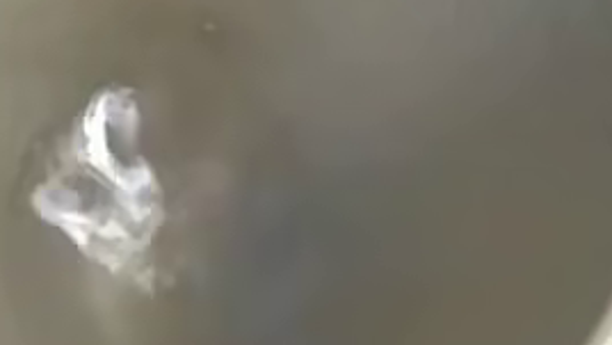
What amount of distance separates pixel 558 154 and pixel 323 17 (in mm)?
42

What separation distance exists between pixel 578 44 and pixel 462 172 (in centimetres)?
2.4

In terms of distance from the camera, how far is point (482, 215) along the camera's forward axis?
0.10m

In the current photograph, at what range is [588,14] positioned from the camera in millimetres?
86

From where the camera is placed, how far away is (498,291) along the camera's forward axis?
0.299ft

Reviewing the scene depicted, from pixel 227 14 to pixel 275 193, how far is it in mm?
34

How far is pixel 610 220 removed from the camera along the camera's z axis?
0.08m

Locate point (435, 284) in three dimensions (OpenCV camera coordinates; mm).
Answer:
(16, 15, 103)

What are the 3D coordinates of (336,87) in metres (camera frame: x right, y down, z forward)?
(0.004, -0.014, 0.122)

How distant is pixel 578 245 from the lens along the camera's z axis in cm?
8.3

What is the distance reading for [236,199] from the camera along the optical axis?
0.14 meters

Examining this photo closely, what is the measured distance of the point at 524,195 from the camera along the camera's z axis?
0.09m

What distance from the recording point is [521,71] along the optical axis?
0.315 ft

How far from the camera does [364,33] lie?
0.11 meters

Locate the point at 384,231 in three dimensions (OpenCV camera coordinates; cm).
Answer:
(1.1, 0.9, 11.9)
